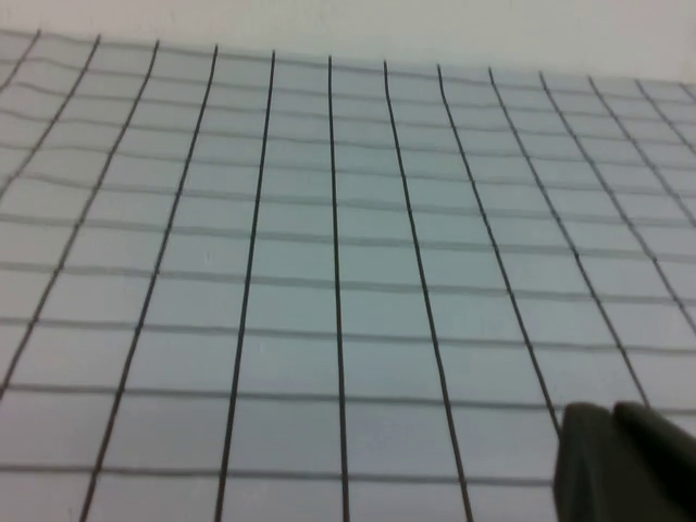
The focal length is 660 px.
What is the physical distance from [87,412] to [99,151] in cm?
21.9

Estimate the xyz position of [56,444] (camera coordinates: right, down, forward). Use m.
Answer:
(-0.123, 0.072, 0.283)

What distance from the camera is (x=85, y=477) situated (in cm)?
27.3

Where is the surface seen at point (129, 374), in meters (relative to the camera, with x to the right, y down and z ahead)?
(-0.103, 0.047, 0.315)

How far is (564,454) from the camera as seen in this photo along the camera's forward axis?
11.3cm

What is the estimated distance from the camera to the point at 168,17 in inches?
22.78

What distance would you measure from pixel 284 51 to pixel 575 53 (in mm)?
280

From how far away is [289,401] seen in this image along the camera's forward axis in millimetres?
315

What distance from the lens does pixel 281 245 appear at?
402 millimetres

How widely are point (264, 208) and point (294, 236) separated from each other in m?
0.034

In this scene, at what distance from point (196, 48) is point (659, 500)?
58.2cm

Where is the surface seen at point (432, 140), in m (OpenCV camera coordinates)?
(0.068, -0.106, 0.523)

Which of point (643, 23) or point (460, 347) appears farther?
point (643, 23)

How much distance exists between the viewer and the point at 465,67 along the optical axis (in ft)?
2.086

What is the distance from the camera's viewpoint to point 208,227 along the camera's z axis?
0.406 meters

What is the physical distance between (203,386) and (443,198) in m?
0.229

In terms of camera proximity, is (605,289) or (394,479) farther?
(605,289)

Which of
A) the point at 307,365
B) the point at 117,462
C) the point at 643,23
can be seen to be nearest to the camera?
the point at 117,462

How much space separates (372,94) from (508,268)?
0.232 m

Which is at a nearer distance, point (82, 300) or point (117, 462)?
point (117, 462)

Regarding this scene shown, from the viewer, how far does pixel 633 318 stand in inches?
15.52

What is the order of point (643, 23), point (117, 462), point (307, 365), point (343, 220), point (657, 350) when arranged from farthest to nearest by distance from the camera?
point (643, 23) → point (343, 220) → point (657, 350) → point (307, 365) → point (117, 462)

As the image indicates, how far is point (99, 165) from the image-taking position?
1.440 ft
